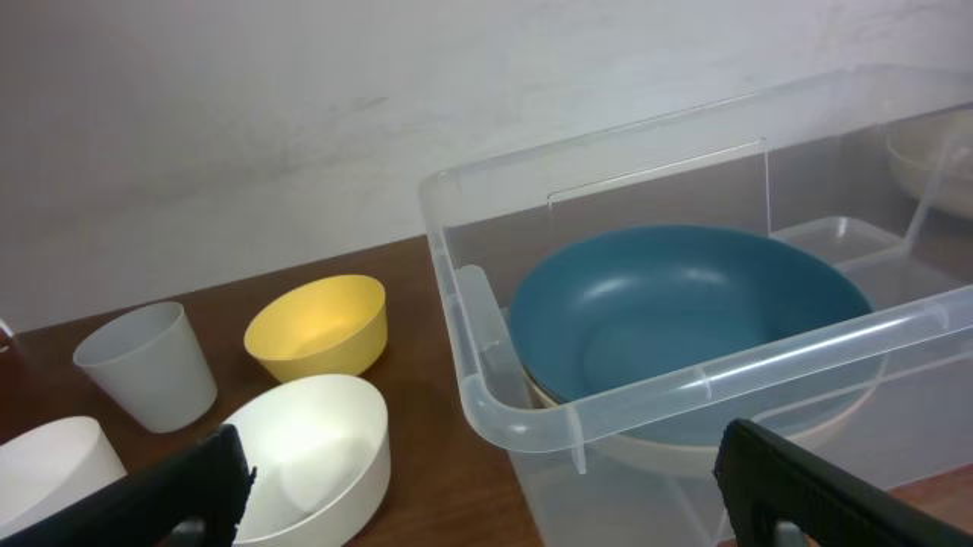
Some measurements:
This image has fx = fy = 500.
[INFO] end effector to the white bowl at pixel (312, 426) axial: 188 millimetres.
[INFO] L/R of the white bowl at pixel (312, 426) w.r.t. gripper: Left.
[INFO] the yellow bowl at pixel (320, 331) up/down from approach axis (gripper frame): Down 171 millimetres.
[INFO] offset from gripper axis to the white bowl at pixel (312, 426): Left 121 millimetres, down 171 millimetres.
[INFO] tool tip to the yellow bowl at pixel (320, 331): 383 millimetres.
